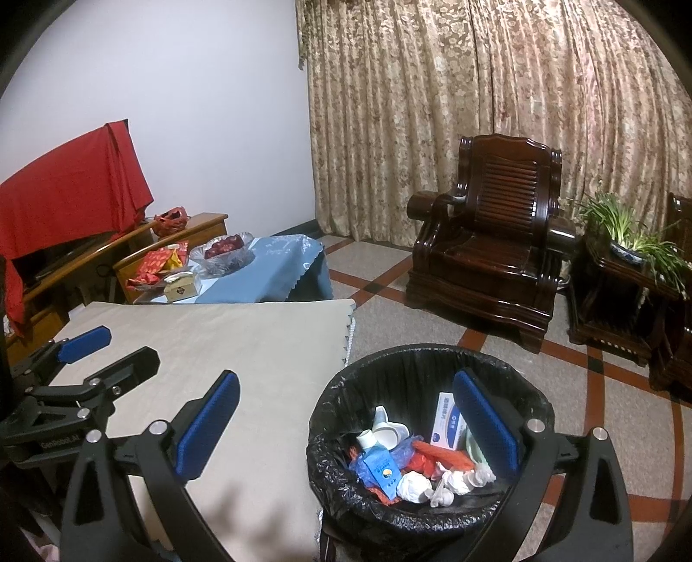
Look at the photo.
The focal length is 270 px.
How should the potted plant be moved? Hold it by its pot with a steady grip and keep it upright so the leaves aren't crushed.
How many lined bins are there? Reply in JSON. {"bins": 1}
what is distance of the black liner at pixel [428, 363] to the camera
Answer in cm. 45.5
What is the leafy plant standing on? The leafy plant is on a small dark wooden table.
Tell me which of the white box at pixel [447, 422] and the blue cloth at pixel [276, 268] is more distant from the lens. blue cloth
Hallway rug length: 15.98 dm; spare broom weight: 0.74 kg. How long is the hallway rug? The hallway rug is 15.98 dm long.
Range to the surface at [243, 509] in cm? 24.4
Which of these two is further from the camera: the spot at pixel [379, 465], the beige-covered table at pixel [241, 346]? beige-covered table
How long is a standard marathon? A standard marathon is about 42.195 kilometres long.
